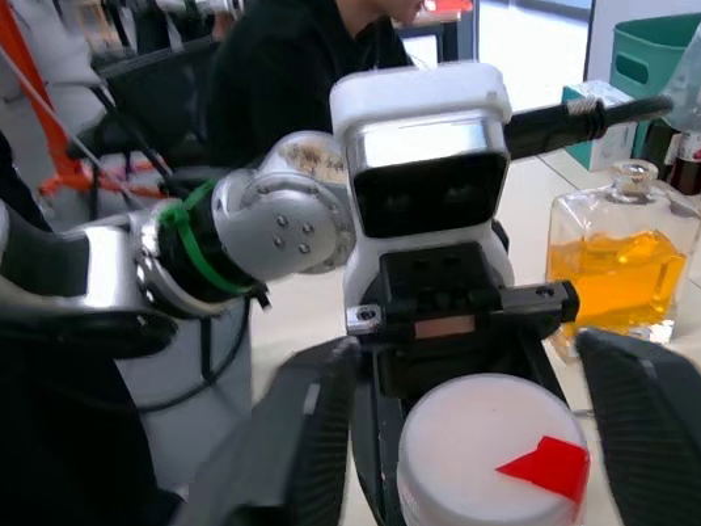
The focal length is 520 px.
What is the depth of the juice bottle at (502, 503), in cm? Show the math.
Real size ~ 3.0 cm
Edge pixels: (401, 500), (579, 506)
Size in the image = sqrt((579 - 401)**2 + (506 - 500)**2) = 178 px
Depth = focal length * real size / size in the image = 520 * 3.0 / 178 = 8.8 cm
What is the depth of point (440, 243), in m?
0.16
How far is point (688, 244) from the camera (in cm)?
34.7
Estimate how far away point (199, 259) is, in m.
0.25
